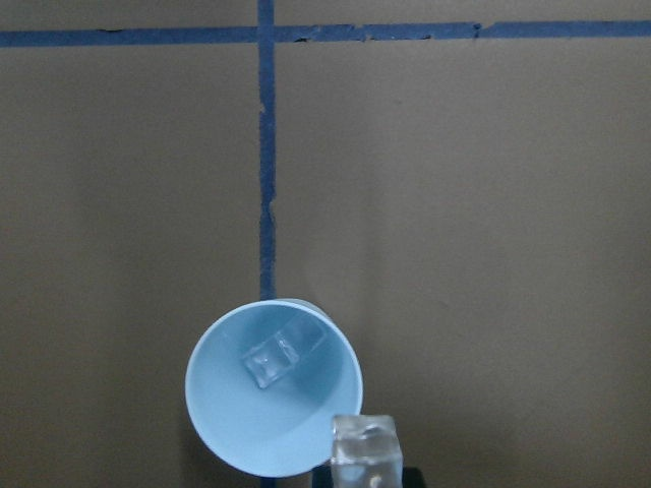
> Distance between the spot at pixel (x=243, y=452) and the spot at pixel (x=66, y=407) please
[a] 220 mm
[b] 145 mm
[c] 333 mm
[b]
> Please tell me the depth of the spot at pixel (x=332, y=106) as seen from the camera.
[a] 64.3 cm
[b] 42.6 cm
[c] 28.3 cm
[c]
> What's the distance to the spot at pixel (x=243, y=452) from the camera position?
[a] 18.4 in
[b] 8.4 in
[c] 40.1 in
[b]
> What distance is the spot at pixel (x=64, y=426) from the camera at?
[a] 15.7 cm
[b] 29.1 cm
[b]
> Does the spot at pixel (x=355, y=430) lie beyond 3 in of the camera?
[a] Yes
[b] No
[a]
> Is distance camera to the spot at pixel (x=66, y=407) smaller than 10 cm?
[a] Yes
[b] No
[b]
